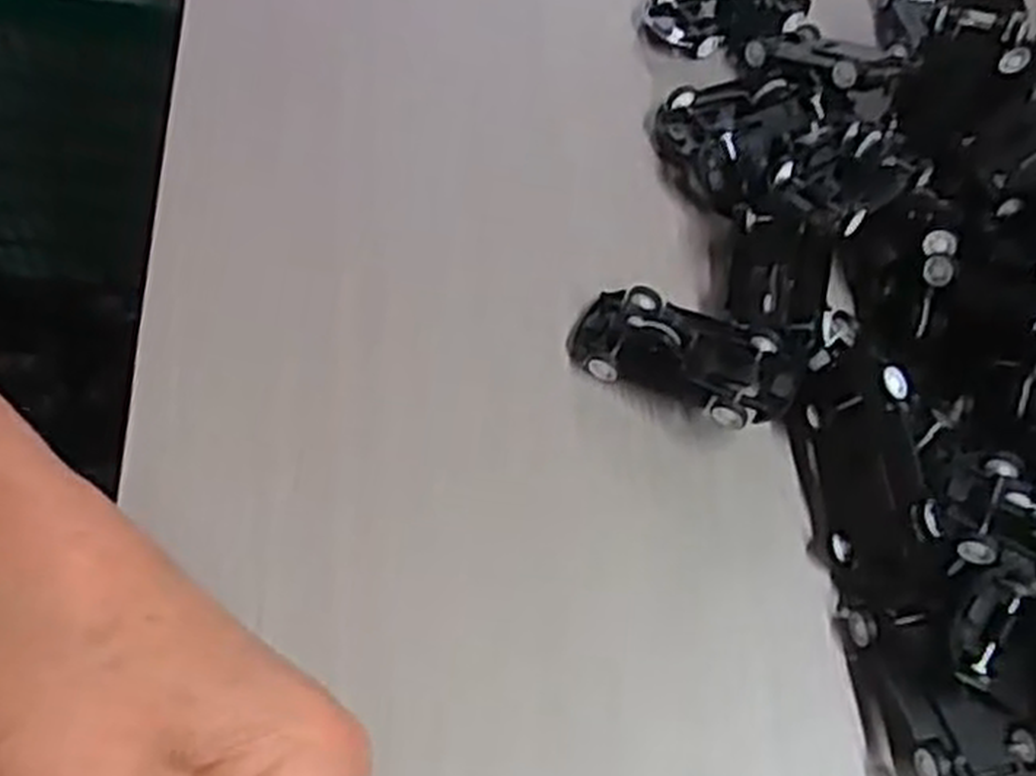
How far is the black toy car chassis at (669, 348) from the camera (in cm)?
31.5
